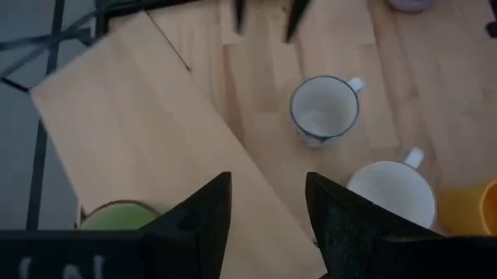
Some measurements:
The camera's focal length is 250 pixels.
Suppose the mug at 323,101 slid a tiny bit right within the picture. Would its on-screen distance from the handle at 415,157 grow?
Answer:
No.
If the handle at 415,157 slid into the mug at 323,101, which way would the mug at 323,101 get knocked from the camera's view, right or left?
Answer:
Left.
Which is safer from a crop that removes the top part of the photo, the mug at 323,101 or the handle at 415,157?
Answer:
The handle.
